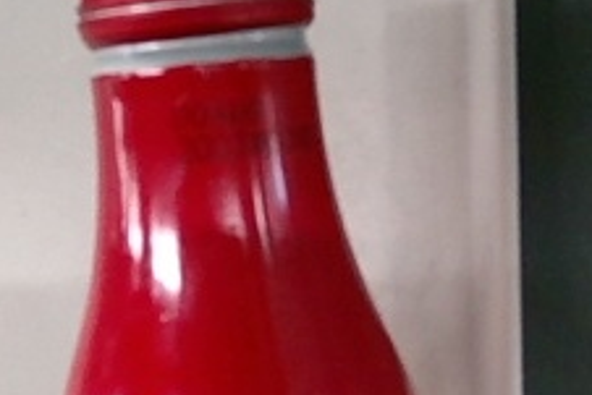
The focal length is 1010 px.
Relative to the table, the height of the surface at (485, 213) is 0.0 inches.
